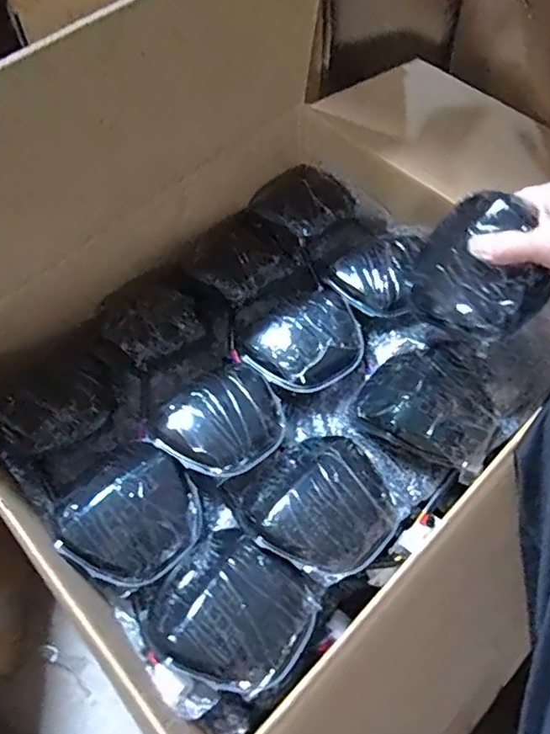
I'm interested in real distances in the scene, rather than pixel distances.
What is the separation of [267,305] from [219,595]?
33.0 cm

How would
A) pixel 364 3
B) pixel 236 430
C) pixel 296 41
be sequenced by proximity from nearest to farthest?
pixel 236 430 → pixel 296 41 → pixel 364 3

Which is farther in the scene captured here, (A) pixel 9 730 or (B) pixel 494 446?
(A) pixel 9 730

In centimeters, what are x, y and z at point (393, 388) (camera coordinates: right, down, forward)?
(11.1, 2.0, 53.6)

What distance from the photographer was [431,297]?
20.25 inches

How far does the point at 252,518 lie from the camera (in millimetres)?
481

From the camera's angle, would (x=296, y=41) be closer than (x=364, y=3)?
Yes

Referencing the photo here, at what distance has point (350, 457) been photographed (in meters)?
0.503

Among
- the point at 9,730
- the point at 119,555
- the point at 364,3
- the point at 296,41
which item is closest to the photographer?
the point at 119,555

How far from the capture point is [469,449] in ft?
1.675

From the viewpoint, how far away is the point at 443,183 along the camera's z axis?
62.8 centimetres

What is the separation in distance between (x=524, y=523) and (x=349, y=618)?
17.7cm

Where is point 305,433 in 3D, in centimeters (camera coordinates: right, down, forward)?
(3.2, 6.8, 59.3)

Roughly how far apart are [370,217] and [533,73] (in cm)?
30.0

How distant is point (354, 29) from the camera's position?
3.737 ft

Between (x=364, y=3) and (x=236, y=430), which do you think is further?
(x=364, y=3)

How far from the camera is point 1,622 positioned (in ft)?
2.217

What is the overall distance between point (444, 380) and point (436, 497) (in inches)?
4.28

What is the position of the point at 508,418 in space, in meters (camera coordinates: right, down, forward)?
(0.235, 0.052, 0.580)

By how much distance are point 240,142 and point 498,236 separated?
357 mm

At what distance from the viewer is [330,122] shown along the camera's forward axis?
67.6 centimetres

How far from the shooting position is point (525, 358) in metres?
0.586

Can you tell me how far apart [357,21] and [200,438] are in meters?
0.985
